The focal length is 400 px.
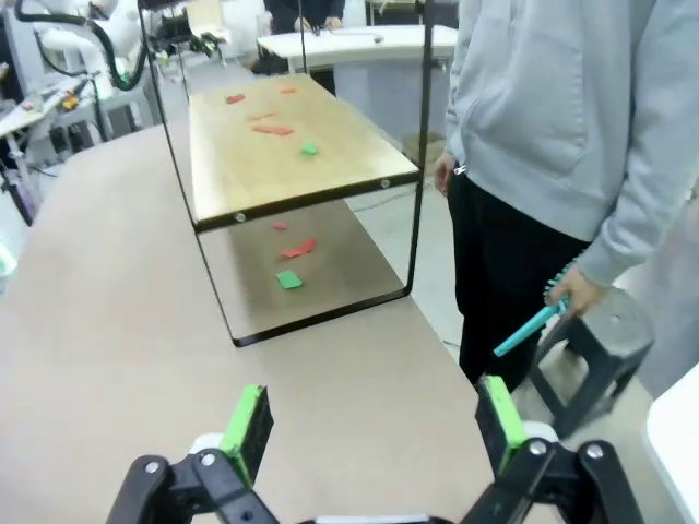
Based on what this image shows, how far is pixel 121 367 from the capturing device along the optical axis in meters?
0.383

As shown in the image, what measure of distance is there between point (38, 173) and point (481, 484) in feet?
8.934

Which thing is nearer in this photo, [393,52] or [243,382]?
[243,382]

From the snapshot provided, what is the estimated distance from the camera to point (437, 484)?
0.288m

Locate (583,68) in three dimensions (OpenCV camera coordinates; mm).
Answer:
(299, -257, 389)

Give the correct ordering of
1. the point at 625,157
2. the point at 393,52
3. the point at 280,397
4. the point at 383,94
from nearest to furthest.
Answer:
the point at 280,397 < the point at 625,157 < the point at 393,52 < the point at 383,94

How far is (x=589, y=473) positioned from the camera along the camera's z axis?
7.5cm

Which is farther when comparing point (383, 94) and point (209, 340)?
point (383, 94)

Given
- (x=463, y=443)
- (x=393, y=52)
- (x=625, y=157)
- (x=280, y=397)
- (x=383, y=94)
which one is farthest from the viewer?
(x=383, y=94)

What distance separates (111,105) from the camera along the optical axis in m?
1.798

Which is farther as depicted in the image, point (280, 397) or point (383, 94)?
point (383, 94)

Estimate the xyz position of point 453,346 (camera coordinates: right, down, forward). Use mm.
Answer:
(397, 285, 1421)

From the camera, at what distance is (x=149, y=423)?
1.097ft

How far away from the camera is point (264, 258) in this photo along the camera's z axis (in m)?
0.509

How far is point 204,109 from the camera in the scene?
0.511 meters

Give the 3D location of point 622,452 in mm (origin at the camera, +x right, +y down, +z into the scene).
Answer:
(934, 620, 1005)

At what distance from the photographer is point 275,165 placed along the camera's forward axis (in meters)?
0.362

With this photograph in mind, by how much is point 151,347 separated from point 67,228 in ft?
1.284

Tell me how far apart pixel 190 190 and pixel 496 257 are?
550mm

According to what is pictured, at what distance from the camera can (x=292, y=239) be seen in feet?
1.756

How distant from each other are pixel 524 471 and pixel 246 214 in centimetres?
27.7

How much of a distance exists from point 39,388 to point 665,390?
192.0 centimetres

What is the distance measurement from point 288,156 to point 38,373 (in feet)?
1.329
